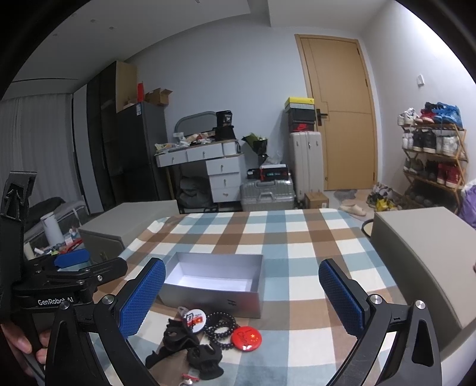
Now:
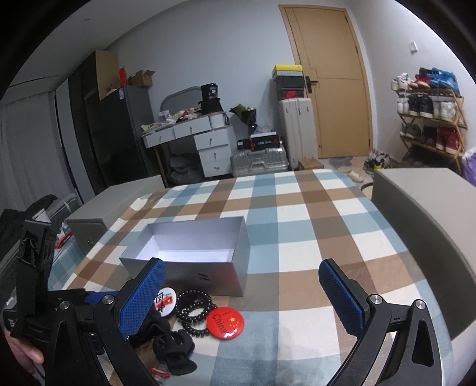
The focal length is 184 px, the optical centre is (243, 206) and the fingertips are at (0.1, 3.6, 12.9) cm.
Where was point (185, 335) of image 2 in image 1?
[216, 347]
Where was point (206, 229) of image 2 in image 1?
[229, 262]
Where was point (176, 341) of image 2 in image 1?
[208, 352]
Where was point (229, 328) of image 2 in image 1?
[250, 342]
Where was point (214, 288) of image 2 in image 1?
[237, 311]
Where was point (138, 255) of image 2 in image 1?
[166, 279]
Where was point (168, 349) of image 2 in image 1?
[203, 358]
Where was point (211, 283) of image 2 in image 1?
[235, 307]
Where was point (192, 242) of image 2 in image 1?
[215, 271]
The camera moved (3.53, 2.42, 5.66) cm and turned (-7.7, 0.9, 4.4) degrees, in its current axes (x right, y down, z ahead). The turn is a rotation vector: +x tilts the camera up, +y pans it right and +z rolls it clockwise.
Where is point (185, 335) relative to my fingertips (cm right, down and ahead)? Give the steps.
Match in image 1: (216, 347)
Lens distortion: too large to triangulate
Estimated depth ≈ 15.1 cm
Right of the camera ≈ -6.1 cm
Down from the camera ≈ 13.5 cm
Offset = (right, down, depth) − fingertips = (-6.1, 13.5, 15.1) − (0.1, 3.6, 12.9) = (-6.2, 9.9, 2.2) cm
Would the fingertips close on that exact spot? no
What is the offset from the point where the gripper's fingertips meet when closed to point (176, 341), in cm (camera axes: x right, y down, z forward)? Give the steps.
Match in image 1: (208, 352)
Lens distortion: too large to triangulate
Estimated depth ≈ 14.3 cm
Right of the camera ≈ -7.0 cm
Down from the camera ≈ 14.1 cm
Offset = (right, down, depth) − fingertips = (-7.0, 14.1, 14.3) − (0.1, 3.6, 12.9) = (-7.1, 10.5, 1.4) cm
Would the fingertips close on that exact spot? no
